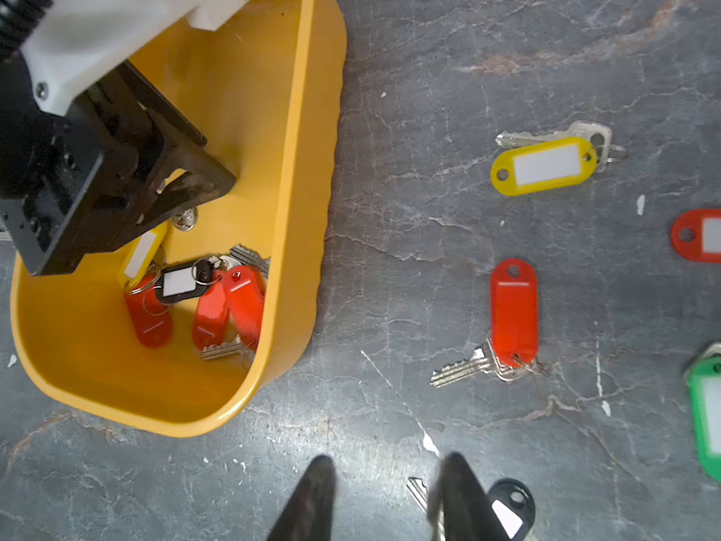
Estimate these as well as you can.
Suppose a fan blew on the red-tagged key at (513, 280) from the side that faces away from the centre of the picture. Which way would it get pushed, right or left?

Left

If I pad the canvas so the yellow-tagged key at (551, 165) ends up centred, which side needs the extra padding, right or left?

Right

